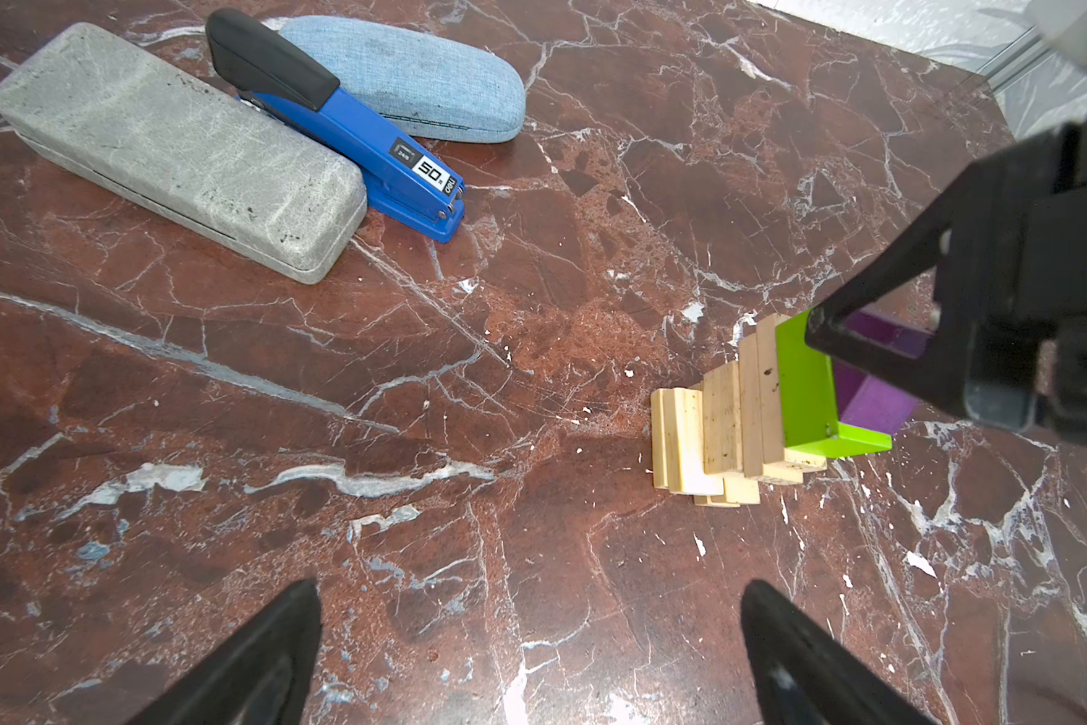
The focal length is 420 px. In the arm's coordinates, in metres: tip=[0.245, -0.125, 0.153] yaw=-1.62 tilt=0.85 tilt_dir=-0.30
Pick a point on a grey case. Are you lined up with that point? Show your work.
Grey case: pixel (110, 112)
Where the gripper would land if lowered straight down: (455, 566)
Offset right in the image ≈ -0.191 m
Offset up in the image ≈ 0.206 m
Image right, in the arm's axes = (cos(yaw), sin(yaw)) = (cos(-1.62), sin(-1.62)) = (-0.049, -0.999)
Image up, in the arm's axes = (-sin(yaw), cos(yaw)) = (0.999, -0.049)
Move = offset right × image right + offset up × image up = -0.191 × (-0.049, -0.999) + 0.206 × (0.999, -0.049) = (0.215, 0.181) m
Goal = tip + move = (0.245, -0.125) + (0.215, 0.181) = (0.460, 0.056) m
Distance to move = √(0.215² + 0.181²) = 0.281 m
Lined up (within 0.02 m)? 0.281 ≥ 0.02, so no
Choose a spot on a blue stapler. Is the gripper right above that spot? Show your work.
Blue stapler: pixel (415, 189)
Where the gripper would land if lowered straight down: (455, 566)
Offset right in the image ≈ -0.040 m
Offset up in the image ≈ 0.198 m
Image right, in the arm's axes = (cos(yaw), sin(yaw)) = (cos(-1.62), sin(-1.62)) = (-0.049, -0.999)
Image up, in the arm's axes = (-sin(yaw), cos(yaw)) = (0.999, -0.049)
Move = offset right × image right + offset up × image up = -0.040 × (-0.049, -0.999) + 0.198 × (0.999, -0.049) = (0.200, 0.030) m
Goal = tip + move = (0.245, -0.125) + (0.200, 0.030) = (0.445, -0.095) m
Distance to move = √(0.200² + 0.030²) = 0.202 m
Lined up (within 0.02 m)? 0.202 ≥ 0.02, so no
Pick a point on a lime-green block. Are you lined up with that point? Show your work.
Lime-green block: pixel (815, 434)
Where the gripper would land if lowered straight down: (455, 566)
Offset right in the image ≈ 0.142 m
Offset up in the image ≈ 0.054 m
Image right, in the arm's axes = (cos(yaw), sin(yaw)) = (cos(-1.62), sin(-1.62)) = (-0.049, -0.999)
Image up, in the arm's axes = (-sin(yaw), cos(yaw)) = (0.999, -0.049)
Move = offset right × image right + offset up × image up = 0.142 × (-0.049, -0.999) + 0.054 × (0.999, -0.049) = (0.047, -0.145) m
Goal = tip + move = (0.245, -0.125) + (0.047, -0.145) = (0.292, -0.270) m
Distance to move = √(0.047² + (-0.145)²) = 0.152 m
Lined up (within 0.02 m)? 0.152 ≥ 0.02, so no
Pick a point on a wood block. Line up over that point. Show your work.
Wood block: pixel (720, 382)
Where the gripper would land if lowered straight down: (455, 566)
Offset right in the image ≈ 0.147 m
Offset up in the image ≈ 0.095 m
Image right, in the arm's axes = (cos(yaw), sin(yaw)) = (cos(-1.62), sin(-1.62)) = (-0.049, -0.999)
Image up, in the arm's axes = (-sin(yaw), cos(yaw)) = (0.999, -0.049)
Move = offset right × image right + offset up × image up = 0.147 × (-0.049, -0.999) + 0.095 × (0.999, -0.049) = (0.088, -0.152) m
Goal = tip + move = (0.245, -0.125) + (0.088, -0.152) = (0.333, -0.277) m
Distance to move = √(0.088² + (-0.152)²) = 0.176 m
Already lined up (within 0.02 m)? 0.176 ≥ 0.02, so no
